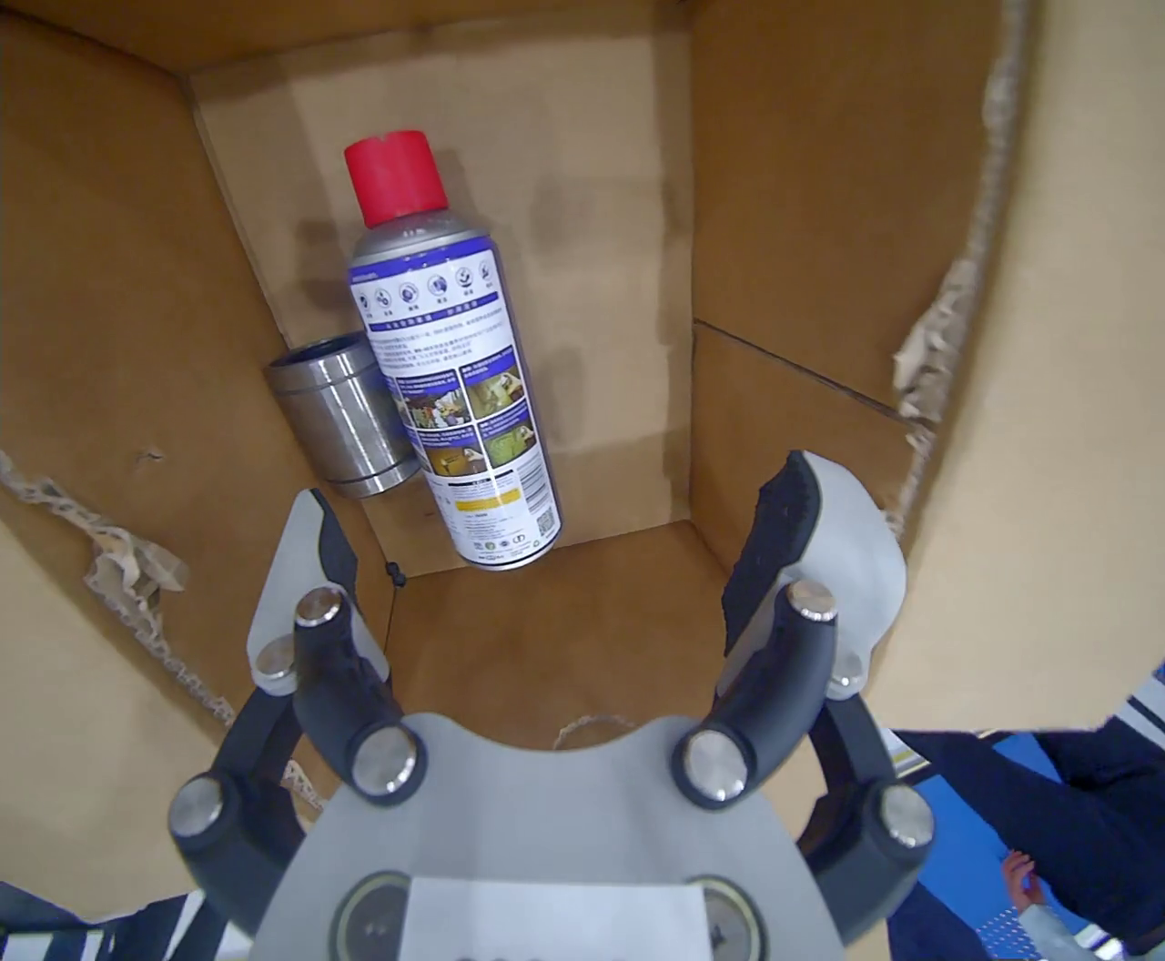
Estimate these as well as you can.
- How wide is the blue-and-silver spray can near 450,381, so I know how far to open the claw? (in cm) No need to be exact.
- 6 cm
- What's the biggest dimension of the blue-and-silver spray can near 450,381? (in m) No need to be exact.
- 0.19 m
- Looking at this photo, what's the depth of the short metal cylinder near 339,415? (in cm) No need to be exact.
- 19 cm
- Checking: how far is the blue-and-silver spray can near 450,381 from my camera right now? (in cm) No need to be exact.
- 18 cm
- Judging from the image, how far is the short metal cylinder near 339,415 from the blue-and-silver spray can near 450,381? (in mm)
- 58 mm
